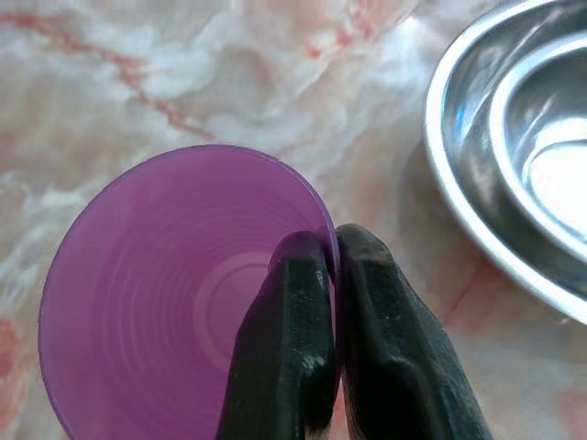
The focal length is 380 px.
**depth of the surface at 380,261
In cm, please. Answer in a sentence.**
From the look of it, the surface at 380,261 is 7.2 cm from the camera.

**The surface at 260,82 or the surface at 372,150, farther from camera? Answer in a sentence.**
When the surface at 260,82 and the surface at 372,150 are compared by camera distance, the farther is the surface at 260,82.

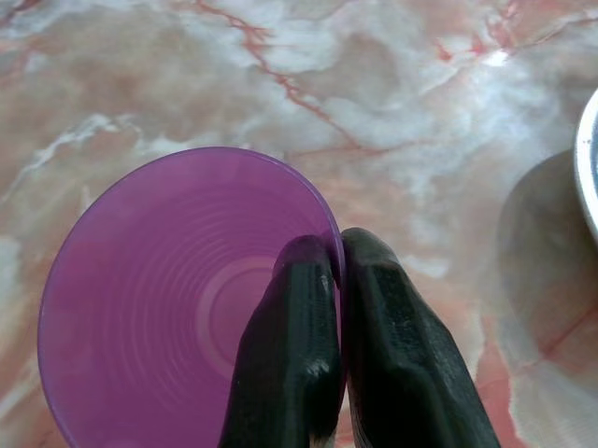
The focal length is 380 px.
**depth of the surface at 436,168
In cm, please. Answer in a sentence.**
From the look of it, the surface at 436,168 is 21.0 cm from the camera.

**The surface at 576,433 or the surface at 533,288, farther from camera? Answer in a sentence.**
When the surface at 576,433 and the surface at 533,288 are compared by camera distance, the farther is the surface at 533,288.

